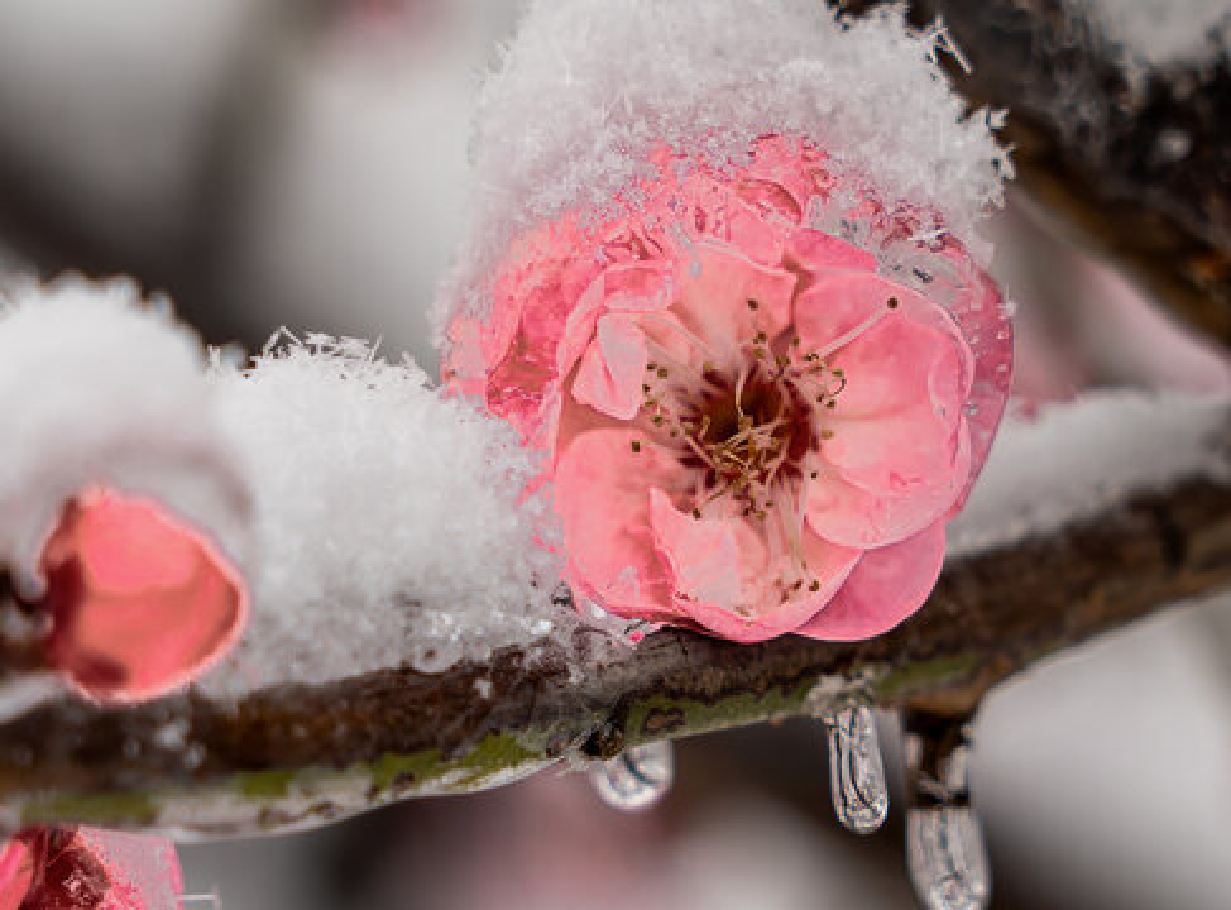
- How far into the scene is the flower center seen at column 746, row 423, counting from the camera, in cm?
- 9.6 centimetres.
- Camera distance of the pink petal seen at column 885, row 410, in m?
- 0.089 metres.
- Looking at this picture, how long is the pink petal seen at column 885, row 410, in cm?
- 1.2 centimetres.
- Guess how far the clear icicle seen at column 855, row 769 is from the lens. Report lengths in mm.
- 97 millimetres.
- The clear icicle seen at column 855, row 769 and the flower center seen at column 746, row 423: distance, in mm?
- 18 millimetres.
